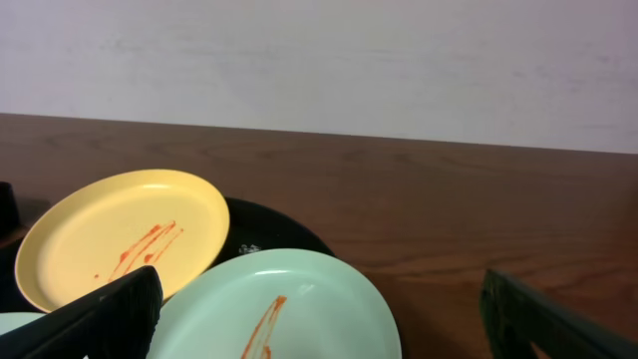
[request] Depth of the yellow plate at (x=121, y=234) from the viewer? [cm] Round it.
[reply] 33 cm
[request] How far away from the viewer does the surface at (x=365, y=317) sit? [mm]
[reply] 248 mm
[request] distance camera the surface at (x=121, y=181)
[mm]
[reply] 373 mm
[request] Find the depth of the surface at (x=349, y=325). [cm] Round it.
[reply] 25 cm
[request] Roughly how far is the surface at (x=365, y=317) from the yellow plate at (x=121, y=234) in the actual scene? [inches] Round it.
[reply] 10 in
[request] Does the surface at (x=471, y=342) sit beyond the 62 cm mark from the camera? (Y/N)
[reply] N
